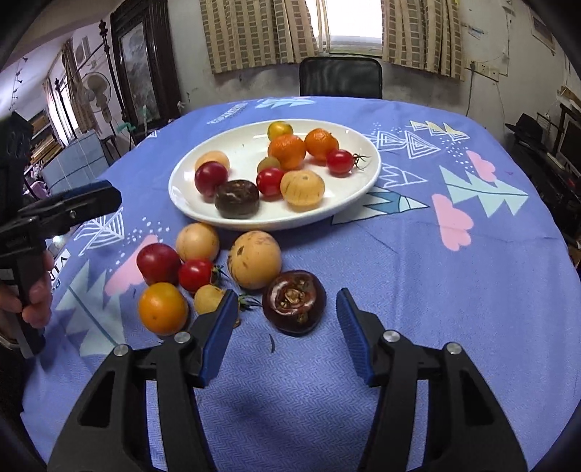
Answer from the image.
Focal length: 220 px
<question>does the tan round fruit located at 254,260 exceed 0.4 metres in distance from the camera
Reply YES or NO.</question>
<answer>NO</answer>
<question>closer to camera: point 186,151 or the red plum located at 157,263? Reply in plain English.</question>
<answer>The closer one is the red plum located at 157,263.</answer>
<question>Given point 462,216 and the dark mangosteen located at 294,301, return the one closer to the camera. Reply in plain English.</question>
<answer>The dark mangosteen located at 294,301.</answer>
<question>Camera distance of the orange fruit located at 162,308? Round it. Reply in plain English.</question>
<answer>0.13 metres or so.</answer>
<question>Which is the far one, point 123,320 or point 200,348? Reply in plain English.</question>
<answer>Point 123,320 is deeper.</answer>
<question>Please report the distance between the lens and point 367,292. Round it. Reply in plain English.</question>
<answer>That's 0.15 metres.</answer>
